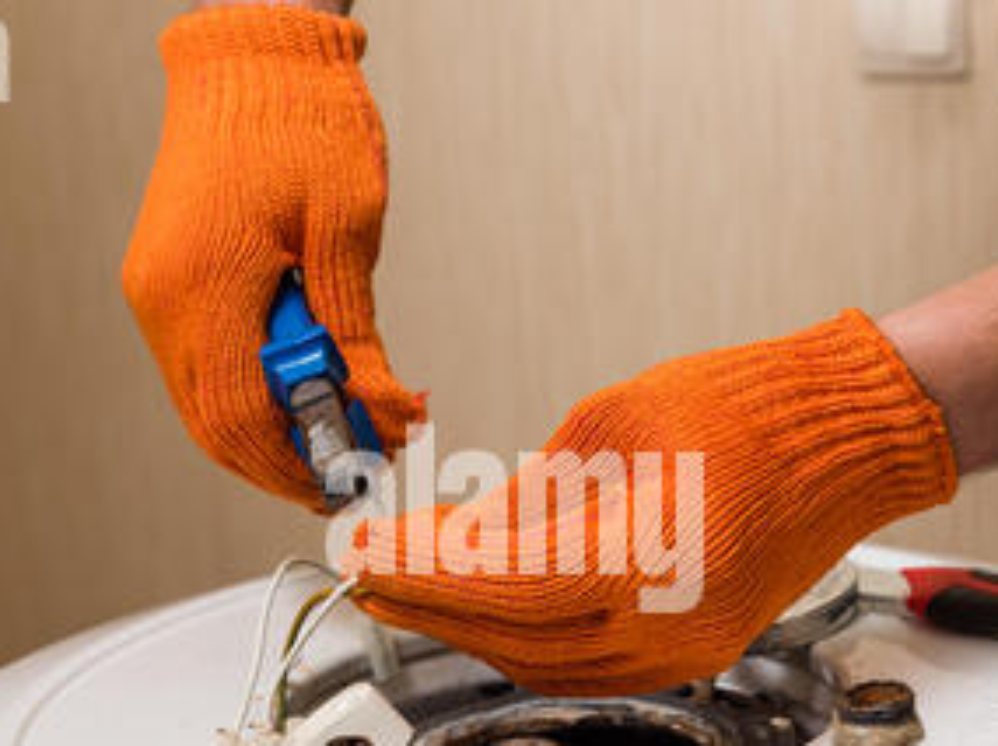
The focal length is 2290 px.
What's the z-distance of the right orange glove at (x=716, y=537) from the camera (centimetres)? 71.4
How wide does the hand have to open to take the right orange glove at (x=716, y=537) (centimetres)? 9.4
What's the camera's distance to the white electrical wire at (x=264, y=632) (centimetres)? 74.6
